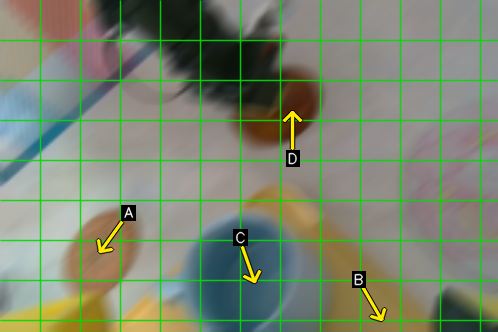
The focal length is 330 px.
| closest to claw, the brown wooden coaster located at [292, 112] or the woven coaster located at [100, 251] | The brown wooden coaster |
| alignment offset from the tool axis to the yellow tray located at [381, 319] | Right 0.088 metres, down 0.139 metres |
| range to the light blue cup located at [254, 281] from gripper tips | 0.224 metres |
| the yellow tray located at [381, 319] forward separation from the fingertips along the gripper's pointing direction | 0.120 metres |
